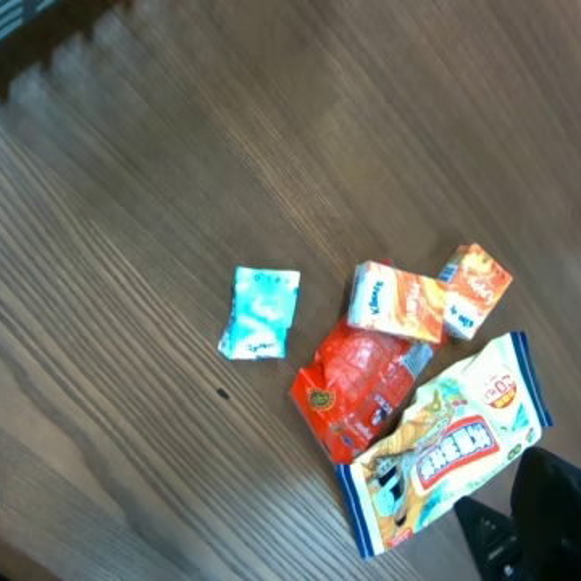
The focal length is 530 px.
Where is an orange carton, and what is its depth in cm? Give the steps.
Position in the image: (475, 276)
Edge pixels: (441, 273), (491, 309)
Apparent span = √((491 - 441)² + (309 - 273)²) = 62 px
True span ≈ 5.6 cm
Distance = focal length · true span / apparent span = 530 · 5.6 / 62 = 47.9 cm
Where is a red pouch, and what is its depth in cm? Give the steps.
Position in the image: (351, 388)
Edge pixels: (315, 353), (391, 410)
Apparent span = √((391 - 315)² + (410 - 353)²) = 95 px
True span ≈ 8.2 cm
Distance = focal length · true span / apparent span = 530 · 8.2 / 95 = 45.7 cm
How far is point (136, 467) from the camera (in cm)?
41.6
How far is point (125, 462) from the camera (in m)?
0.412
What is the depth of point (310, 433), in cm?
46.4
